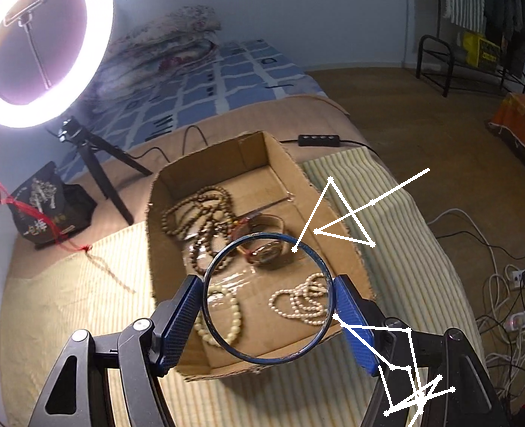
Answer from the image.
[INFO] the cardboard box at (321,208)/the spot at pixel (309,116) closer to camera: the cardboard box at (321,208)
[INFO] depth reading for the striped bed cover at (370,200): 27.3 centimetres
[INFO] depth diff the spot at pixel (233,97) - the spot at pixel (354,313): 49.2 centimetres
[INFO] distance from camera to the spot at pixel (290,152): 36.6 centimetres
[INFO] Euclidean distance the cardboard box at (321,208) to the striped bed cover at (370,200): 9.6 centimetres
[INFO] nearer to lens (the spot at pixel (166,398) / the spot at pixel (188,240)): the spot at pixel (166,398)
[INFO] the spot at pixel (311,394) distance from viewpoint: 16.3 centimetres
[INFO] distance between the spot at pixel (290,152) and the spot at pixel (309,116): 12.4 centimetres
